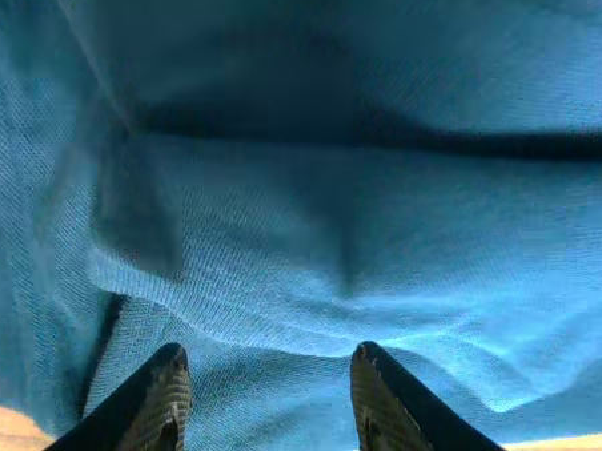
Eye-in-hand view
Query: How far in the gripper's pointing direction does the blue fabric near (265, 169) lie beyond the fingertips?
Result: 0.025 meters.
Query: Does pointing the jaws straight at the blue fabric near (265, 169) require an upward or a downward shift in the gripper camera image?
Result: Up.
